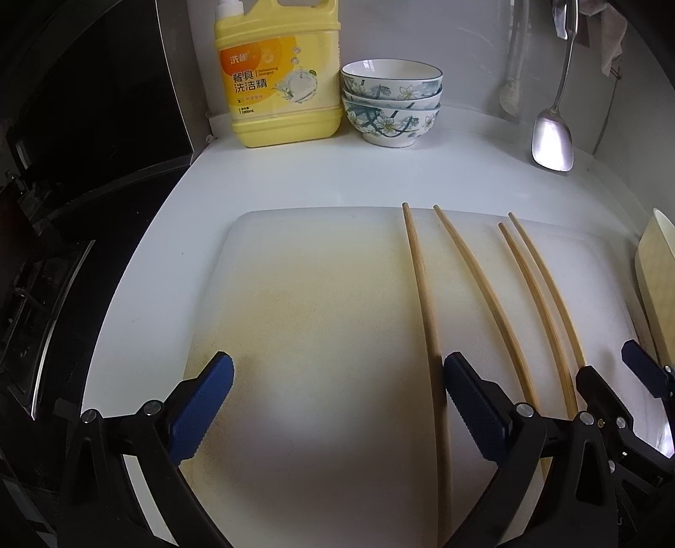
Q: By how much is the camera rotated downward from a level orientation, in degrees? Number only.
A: 53
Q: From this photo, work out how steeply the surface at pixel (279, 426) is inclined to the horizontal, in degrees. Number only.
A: 1
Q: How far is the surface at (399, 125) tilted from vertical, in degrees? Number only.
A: 13
